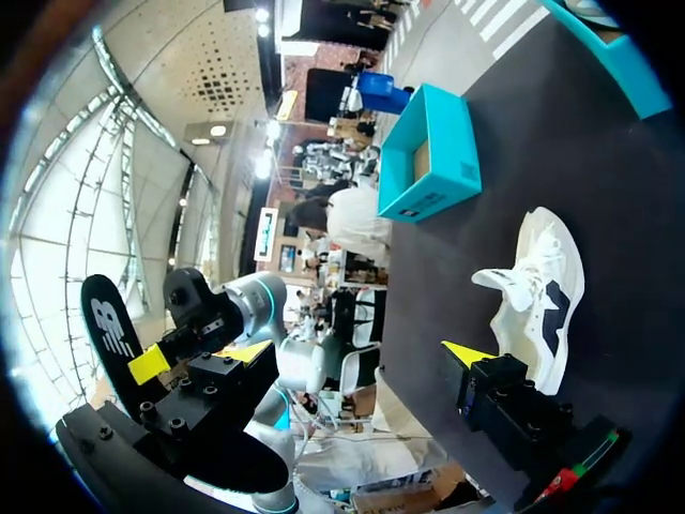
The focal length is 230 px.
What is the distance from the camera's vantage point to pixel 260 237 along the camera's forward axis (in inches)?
236.93

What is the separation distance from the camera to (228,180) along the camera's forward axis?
5340 mm

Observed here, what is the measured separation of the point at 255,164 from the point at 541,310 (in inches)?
266.77

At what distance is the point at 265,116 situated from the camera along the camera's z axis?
4.95 m

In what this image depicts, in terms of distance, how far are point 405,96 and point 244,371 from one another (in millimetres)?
3461

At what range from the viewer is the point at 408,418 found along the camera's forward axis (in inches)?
44.56

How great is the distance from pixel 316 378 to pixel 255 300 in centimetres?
16.9

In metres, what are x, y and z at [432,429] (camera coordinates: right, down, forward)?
(0.210, 0.463, 0.476)

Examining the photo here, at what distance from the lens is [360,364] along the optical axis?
1.76 meters

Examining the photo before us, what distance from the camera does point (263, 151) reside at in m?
5.43

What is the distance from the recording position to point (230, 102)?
4.32 metres

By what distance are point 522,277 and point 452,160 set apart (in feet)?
1.05

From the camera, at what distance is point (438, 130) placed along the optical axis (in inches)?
16.44

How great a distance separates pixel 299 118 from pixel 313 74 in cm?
138.7

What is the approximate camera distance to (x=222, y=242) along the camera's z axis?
5.76 metres

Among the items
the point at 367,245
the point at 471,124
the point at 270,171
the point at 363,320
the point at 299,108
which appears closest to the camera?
the point at 471,124

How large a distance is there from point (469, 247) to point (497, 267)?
0.345 feet

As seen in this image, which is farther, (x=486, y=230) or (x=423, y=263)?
(x=423, y=263)

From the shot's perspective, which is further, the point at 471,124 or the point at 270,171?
the point at 270,171

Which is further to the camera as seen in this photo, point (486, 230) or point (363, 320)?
point (363, 320)

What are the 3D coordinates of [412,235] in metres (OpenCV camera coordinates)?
(0.199, -0.102, 0.795)

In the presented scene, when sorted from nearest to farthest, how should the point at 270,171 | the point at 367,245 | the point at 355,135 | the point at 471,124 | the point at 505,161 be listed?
the point at 505,161 → the point at 471,124 → the point at 367,245 → the point at 355,135 → the point at 270,171

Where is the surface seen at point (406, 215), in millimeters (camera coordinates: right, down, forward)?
(155, -152, 697)
